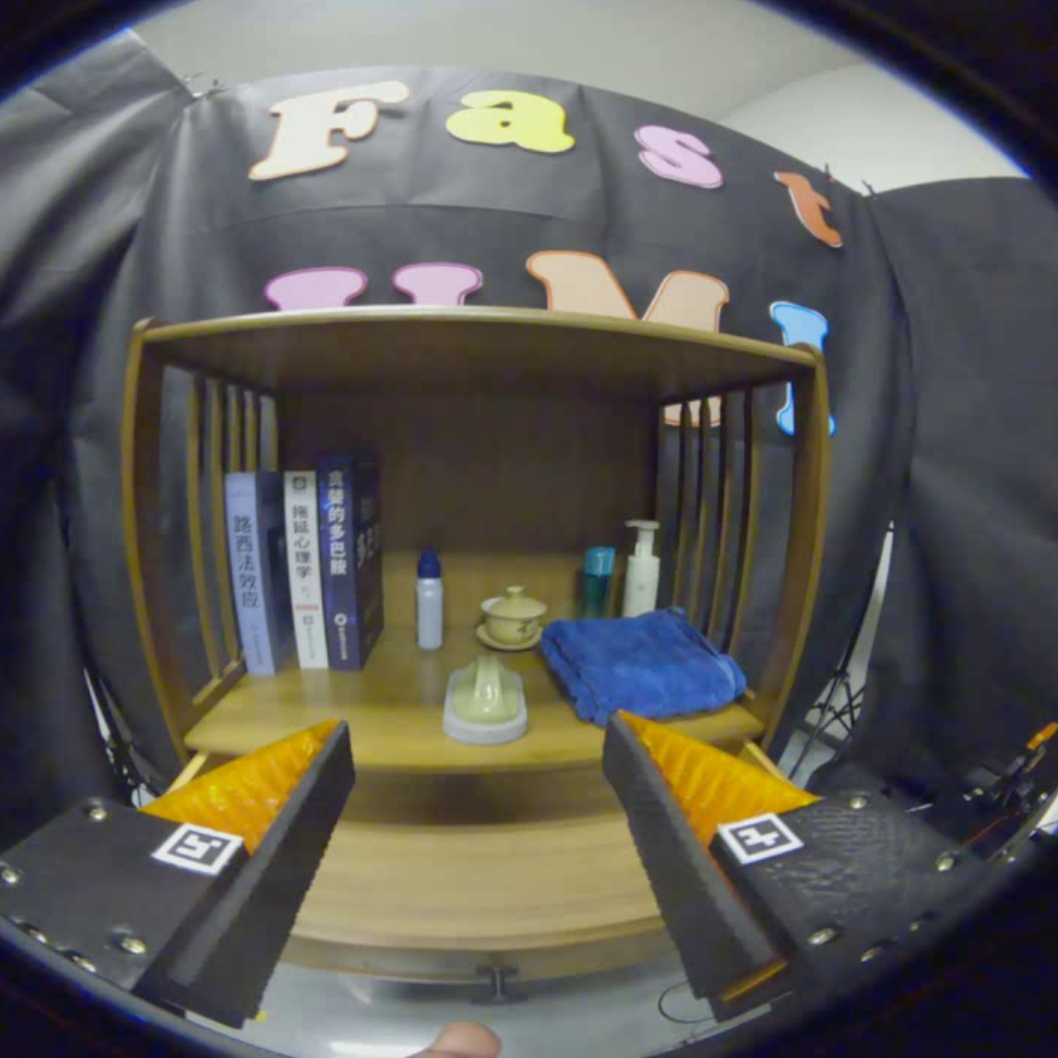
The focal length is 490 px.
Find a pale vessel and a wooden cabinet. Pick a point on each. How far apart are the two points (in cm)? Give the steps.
Pale vessel: pixel (485, 701), depth ≈ 39.5 cm
Wooden cabinet: pixel (469, 359), depth ≈ 42.0 cm
Gap in the image plane ≈ 34.9 cm
Depth gap = 42.0 − 39.5 = 2.5 cm
Straight-line distance = √(gap in the image plane² + depth gap²) = √(34.9² + 2.5²) = 35.0 cm
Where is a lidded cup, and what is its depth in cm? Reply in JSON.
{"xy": [512, 615], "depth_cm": 57.6}
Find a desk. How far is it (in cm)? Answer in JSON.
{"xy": [395, 723], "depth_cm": 41.5}
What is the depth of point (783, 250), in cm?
66.0
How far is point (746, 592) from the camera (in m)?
0.446
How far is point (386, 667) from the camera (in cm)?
54.5
